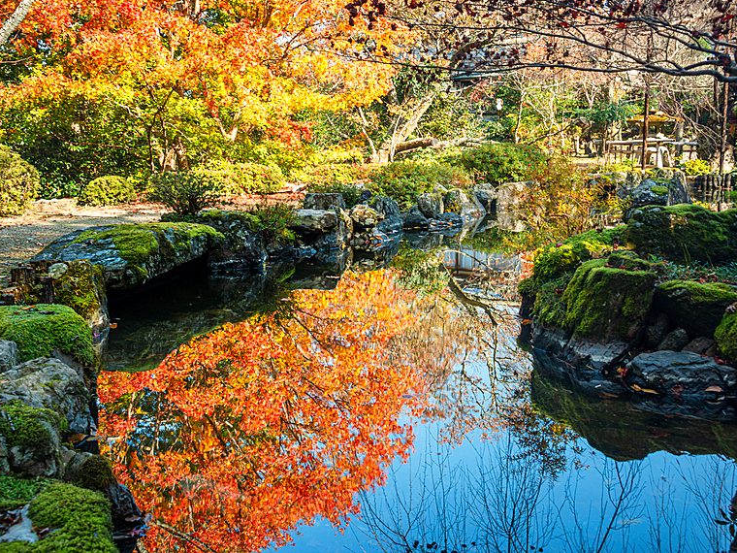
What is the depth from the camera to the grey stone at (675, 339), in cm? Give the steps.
Edge pixels: (659, 350), (681, 328)
Actual size across the line of sight ≈ 29.0 cm
Size in pixels = sqrt((681 - 659)^2 + (350 - 328)^2) = 31 px
Focal length ≈ 560 px
Depth = focal length * actual size / size in pixels = 560 * 29.0 / 31 = 523.9 cm
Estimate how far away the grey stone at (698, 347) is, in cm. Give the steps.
Edge pixels: (681, 349), (714, 341)
Actual size across the line of sight ≈ 30.0 cm
Size in pixels = sqrt((714 - 681)^2 + (349 - 341)^2) = 34 px
Depth = focal length * actual size / size in pixels = 560 * 30.0 / 34 = 494.1 cm
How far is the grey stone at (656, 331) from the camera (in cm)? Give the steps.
Edge pixels: (667, 316), (644, 345)
Actual size across the line of sight ≈ 35.6 cm
Size in pixels = sqrt((667 - 644)^2 + (345 - 316)^2) = 37 px
Depth = focal length * actual size / size in pixels = 560 * 35.6 / 37 = 538.8 cm
